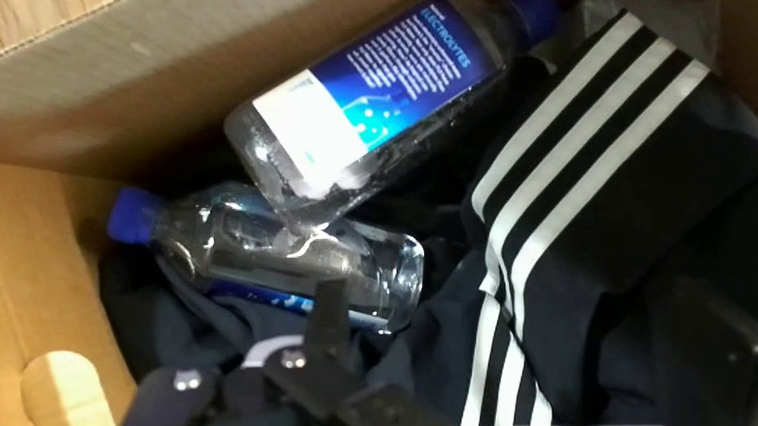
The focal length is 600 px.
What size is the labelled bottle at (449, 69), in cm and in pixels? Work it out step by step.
Actual size ~ 17.6 cm
Edges: (254, 181), (558, 7)
Size in the image = sqrt((558 - 254)**2 + (181 - 7)**2) = 350 px
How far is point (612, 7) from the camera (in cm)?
33.5
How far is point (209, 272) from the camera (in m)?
0.33
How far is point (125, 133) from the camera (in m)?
0.33
